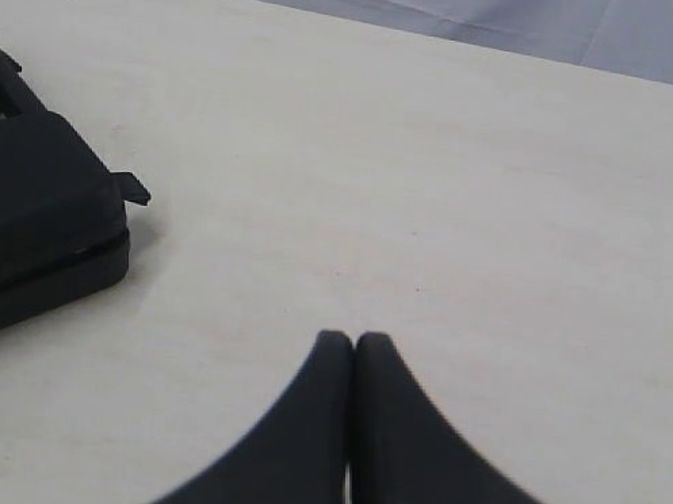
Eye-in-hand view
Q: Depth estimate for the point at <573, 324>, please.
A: Around 36.8 centimeters.
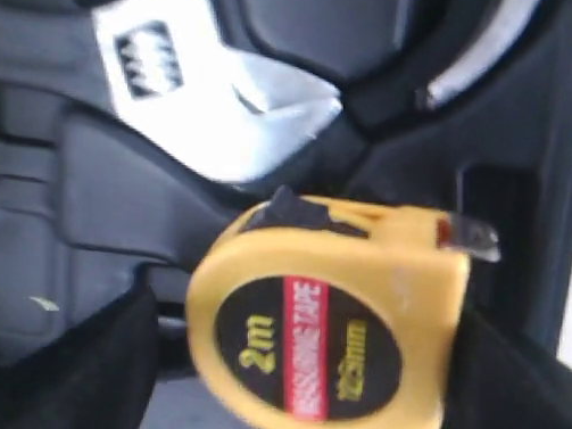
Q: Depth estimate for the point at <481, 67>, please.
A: Around 12.5 centimeters.
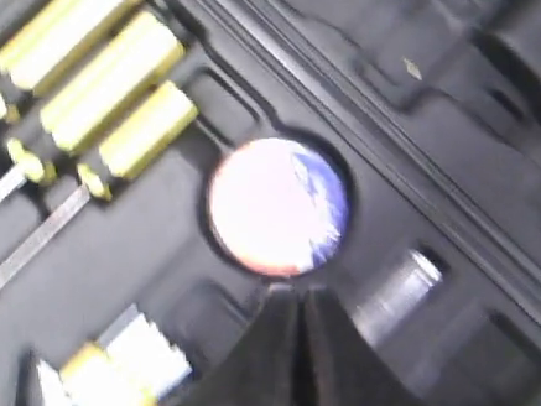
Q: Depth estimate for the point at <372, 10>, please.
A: Around 25.3 centimeters.
